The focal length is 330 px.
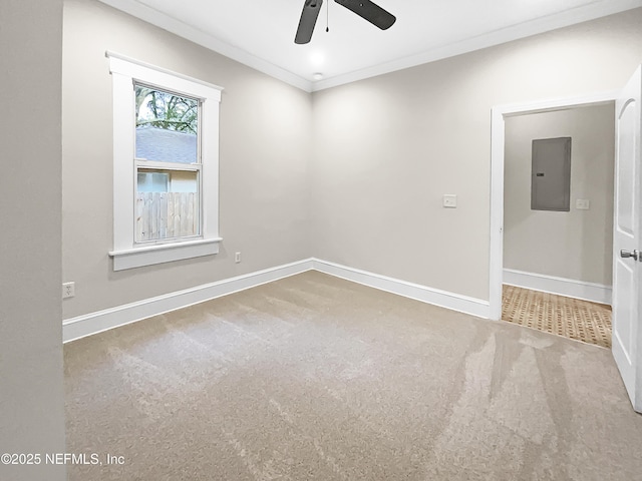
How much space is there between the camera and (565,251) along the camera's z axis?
4113 millimetres

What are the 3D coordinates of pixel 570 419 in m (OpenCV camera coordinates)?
(1.38, 0.99, 1.83)

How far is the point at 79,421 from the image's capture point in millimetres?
1759

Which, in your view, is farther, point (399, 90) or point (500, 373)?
point (399, 90)

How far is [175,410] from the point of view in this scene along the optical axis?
1871 millimetres

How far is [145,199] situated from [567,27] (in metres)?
4.08

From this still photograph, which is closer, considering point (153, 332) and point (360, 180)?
point (153, 332)

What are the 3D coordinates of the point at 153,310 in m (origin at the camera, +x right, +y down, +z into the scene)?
(-1.64, 0.68, 3.25)

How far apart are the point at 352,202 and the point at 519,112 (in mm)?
2124

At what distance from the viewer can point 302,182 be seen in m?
4.87

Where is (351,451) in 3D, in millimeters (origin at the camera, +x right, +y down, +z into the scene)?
(147, 1016, 1591)

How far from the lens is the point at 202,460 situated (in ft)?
5.00

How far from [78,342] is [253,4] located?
3.16 meters

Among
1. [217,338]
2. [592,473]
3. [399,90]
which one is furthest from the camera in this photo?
[399,90]

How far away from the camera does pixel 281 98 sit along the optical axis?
4.39 m

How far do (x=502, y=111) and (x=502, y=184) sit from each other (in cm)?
70

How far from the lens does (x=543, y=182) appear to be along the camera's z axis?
4.25 meters

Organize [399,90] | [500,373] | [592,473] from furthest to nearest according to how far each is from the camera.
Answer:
1. [399,90]
2. [500,373]
3. [592,473]

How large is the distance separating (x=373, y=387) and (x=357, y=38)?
10.8ft

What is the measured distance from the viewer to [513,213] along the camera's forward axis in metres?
4.52

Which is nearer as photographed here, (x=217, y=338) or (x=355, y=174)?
(x=217, y=338)

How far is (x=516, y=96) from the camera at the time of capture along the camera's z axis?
3115 millimetres

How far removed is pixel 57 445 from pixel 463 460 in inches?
62.8
